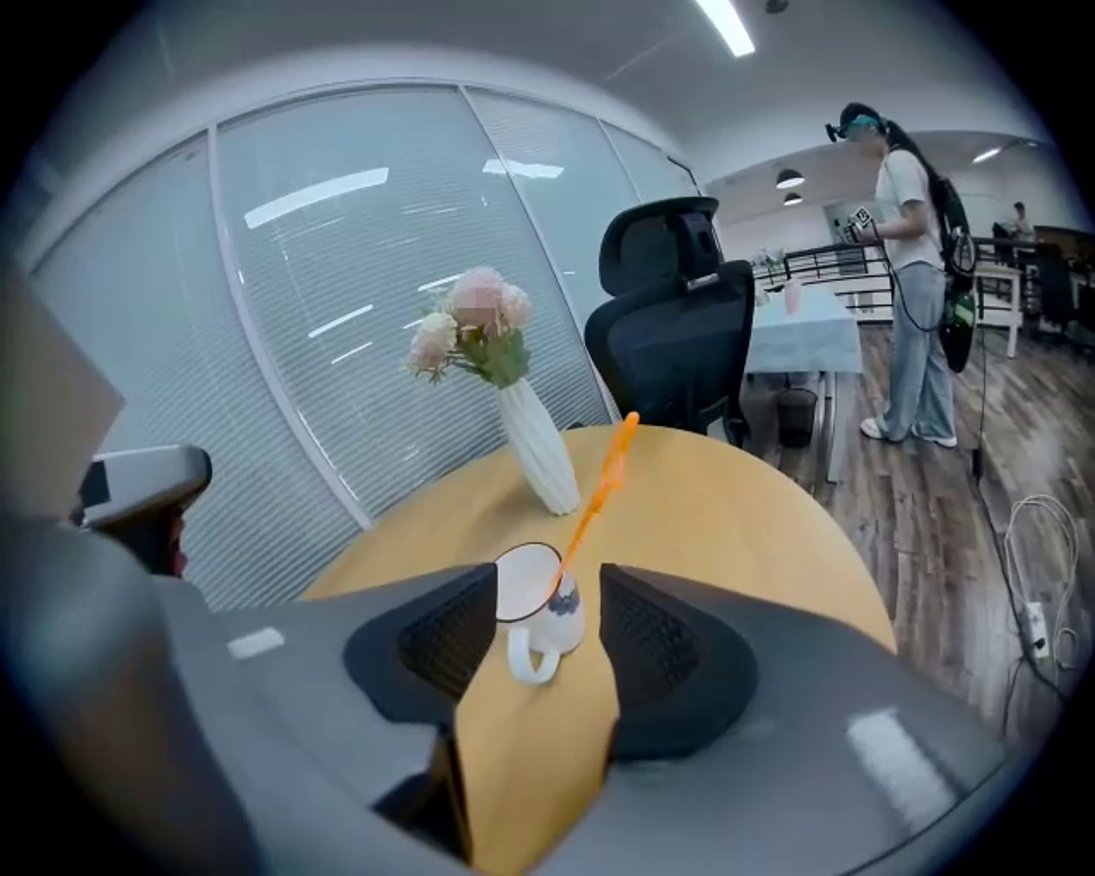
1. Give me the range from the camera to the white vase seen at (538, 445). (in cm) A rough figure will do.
About 33 centimeters.
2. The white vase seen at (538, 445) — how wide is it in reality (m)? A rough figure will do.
About 0.06 meters.
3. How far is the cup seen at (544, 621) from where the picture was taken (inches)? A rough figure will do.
About 7 inches.
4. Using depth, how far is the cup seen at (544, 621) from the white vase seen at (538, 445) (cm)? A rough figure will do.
About 21 centimeters.
